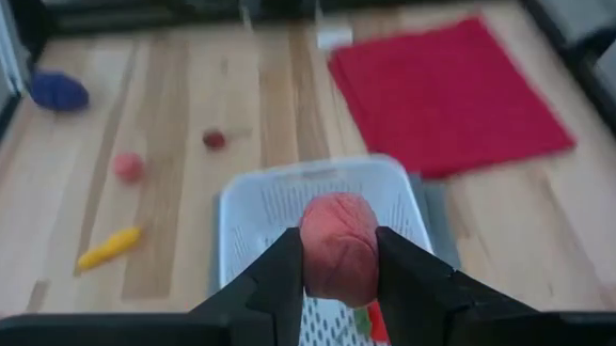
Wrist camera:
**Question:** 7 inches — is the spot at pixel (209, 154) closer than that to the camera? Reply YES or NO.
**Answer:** NO.

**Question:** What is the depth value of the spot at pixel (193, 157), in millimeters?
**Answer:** 401 millimeters.

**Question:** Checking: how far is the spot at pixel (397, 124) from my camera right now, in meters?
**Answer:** 0.413 meters.

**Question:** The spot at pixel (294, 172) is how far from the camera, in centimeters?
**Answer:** 28.8 centimeters.

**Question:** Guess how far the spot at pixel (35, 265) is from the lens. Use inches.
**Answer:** 13.2 inches.

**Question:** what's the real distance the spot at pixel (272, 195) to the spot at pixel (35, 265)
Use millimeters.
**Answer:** 251 millimeters.

